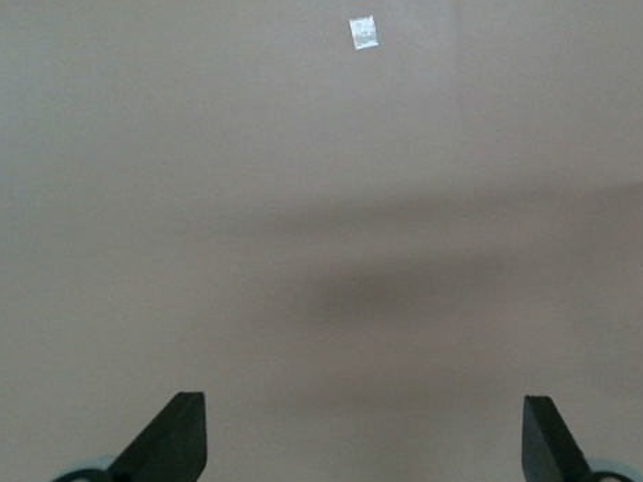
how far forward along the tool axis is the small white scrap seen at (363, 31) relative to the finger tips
396 mm

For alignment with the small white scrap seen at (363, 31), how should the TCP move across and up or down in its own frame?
left 28 mm / up 203 mm

